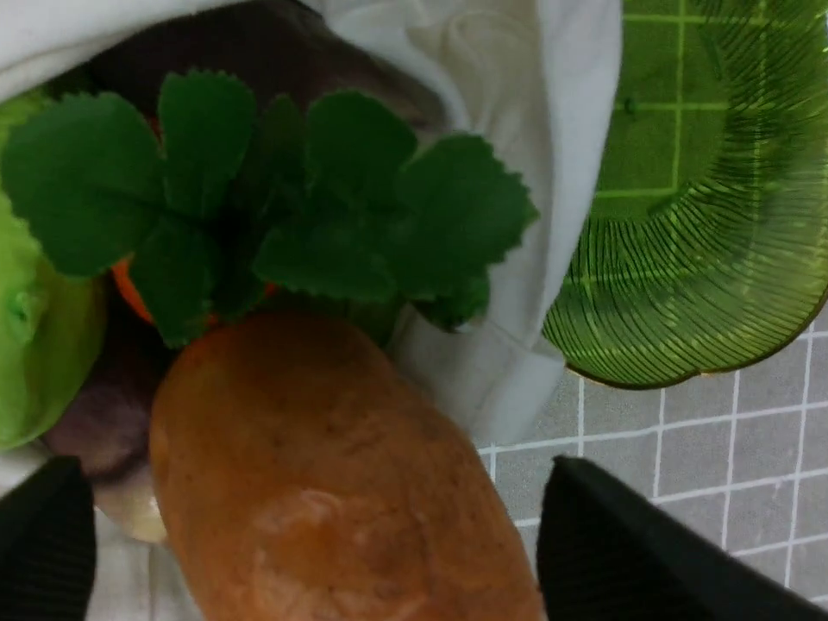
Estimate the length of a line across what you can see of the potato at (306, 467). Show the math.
Physical size ~ 6.1 cm
Opposite edges: (153, 467), (482, 467)
Size in pixels = 482 - 153 = 329 px
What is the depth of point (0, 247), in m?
0.132
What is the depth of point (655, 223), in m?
0.383
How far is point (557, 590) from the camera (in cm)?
11.2
